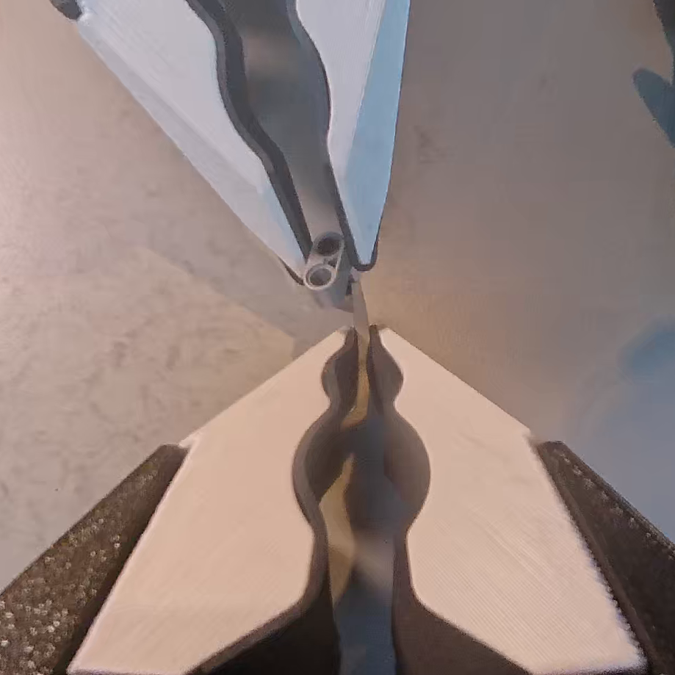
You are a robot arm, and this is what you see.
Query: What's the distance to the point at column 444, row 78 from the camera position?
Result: 18.7 cm
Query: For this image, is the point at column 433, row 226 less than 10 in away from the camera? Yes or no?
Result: Yes
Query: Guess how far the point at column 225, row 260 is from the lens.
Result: 16.7 cm
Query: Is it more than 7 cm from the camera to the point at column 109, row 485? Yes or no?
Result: Yes
